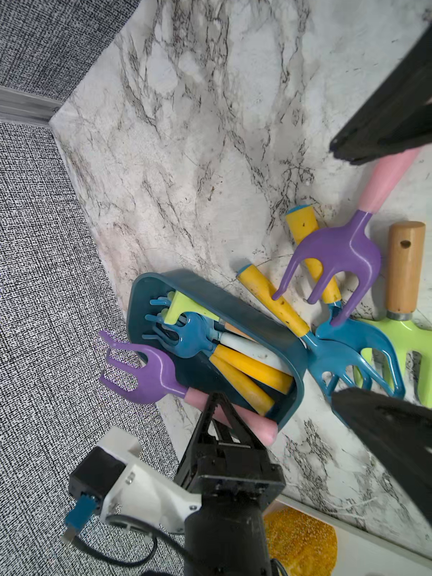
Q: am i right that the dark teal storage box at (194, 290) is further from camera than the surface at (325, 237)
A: Yes
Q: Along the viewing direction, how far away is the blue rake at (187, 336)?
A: 0.357 m
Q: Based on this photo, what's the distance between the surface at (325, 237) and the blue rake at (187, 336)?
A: 0.221 m
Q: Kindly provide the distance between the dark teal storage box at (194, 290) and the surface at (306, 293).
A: 0.128 m
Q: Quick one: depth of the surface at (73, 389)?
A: 0.433 m
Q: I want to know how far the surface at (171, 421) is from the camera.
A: 0.527 m
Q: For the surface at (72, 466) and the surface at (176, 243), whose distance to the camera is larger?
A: The surface at (72, 466)
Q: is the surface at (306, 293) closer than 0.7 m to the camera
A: Yes
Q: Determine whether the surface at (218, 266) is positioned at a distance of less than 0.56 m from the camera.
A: Yes
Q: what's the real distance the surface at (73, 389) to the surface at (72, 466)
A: 0.127 m
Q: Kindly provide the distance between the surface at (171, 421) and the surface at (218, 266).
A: 0.377 m
